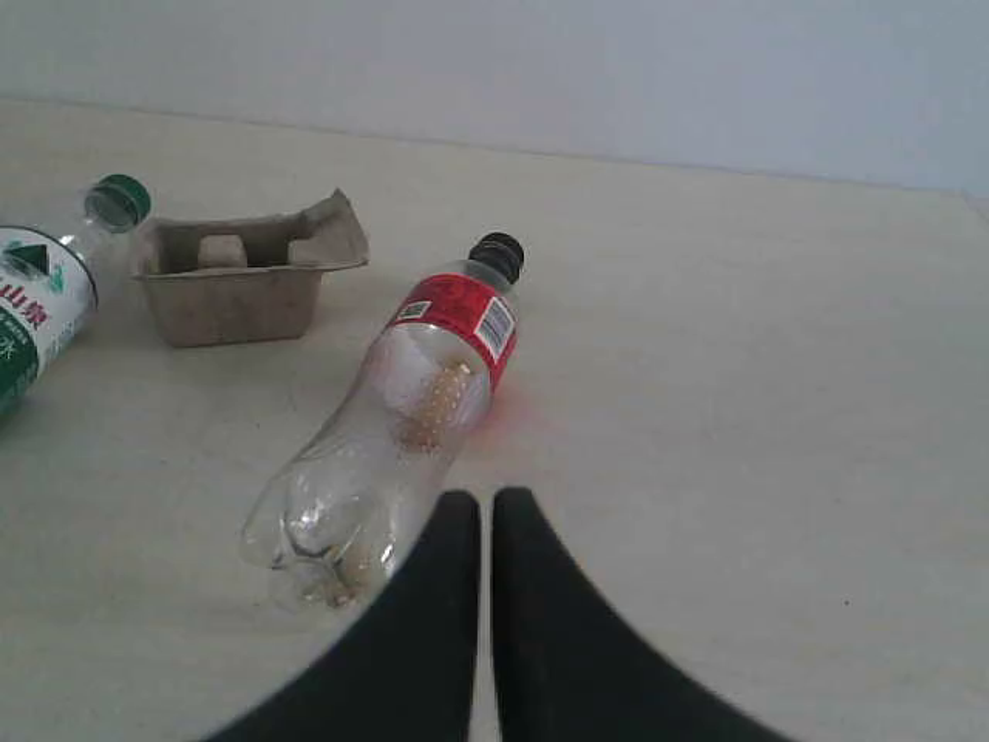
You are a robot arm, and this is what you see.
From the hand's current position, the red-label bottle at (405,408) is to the left.
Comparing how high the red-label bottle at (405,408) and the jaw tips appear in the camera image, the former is higher.
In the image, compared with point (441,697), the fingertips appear higher.
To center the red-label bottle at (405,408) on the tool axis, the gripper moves 3 centimetres to the left and 7 centimetres down.
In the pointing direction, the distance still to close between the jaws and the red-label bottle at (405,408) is 20 centimetres.
